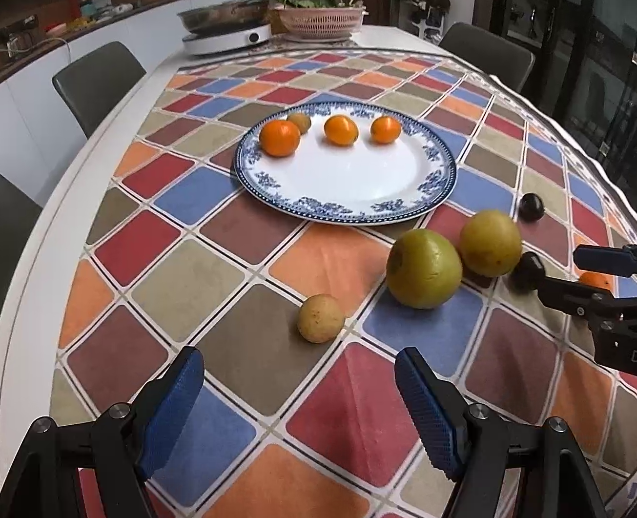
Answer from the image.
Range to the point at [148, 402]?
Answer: Around 0.07m
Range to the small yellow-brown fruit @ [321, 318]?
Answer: Around 0.16m
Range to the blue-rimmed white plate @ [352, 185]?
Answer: Around 0.26m
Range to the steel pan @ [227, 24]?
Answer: Around 0.56m
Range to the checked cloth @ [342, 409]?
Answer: Around 0.15m
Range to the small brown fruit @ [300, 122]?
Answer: Around 0.30m
